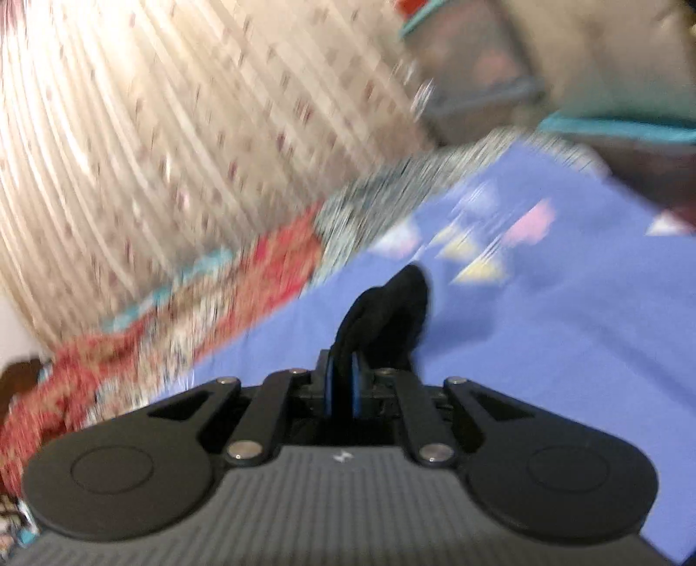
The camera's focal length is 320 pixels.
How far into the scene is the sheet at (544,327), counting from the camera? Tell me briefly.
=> The depth of the sheet at (544,327) is 323 millimeters.
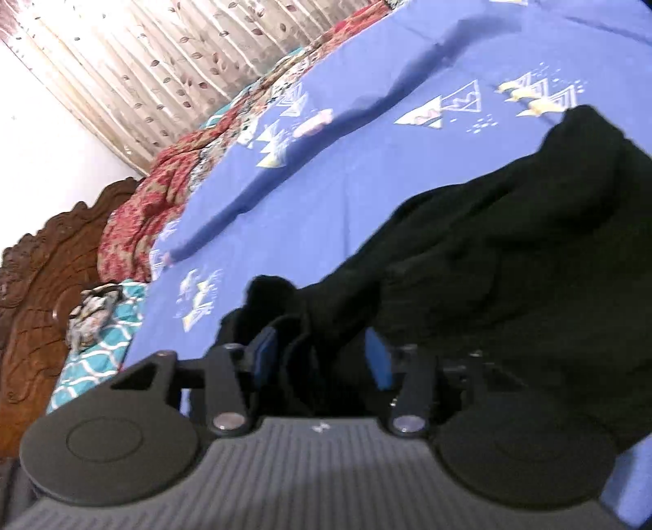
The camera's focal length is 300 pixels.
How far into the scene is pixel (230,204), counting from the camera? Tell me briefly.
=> The depth of pixel (230,204) is 645 millimeters.
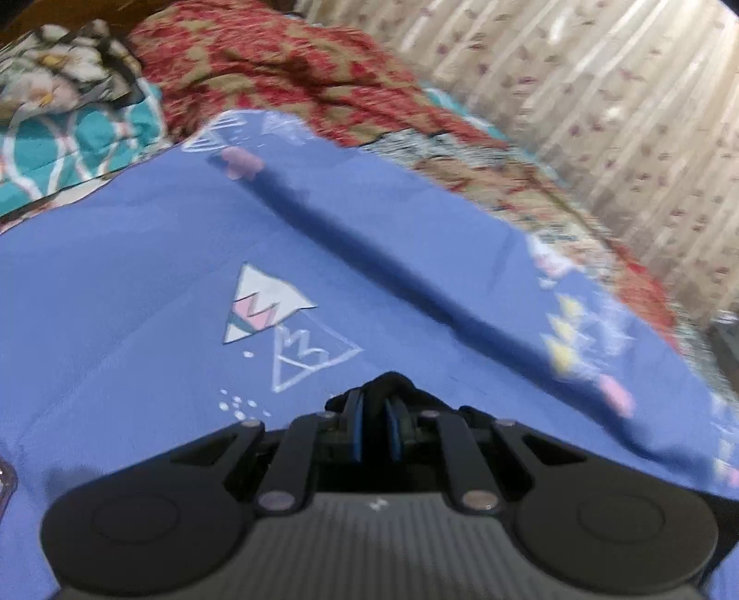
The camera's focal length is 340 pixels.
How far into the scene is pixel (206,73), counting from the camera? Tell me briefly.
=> The depth of pixel (206,73) is 382 millimeters.
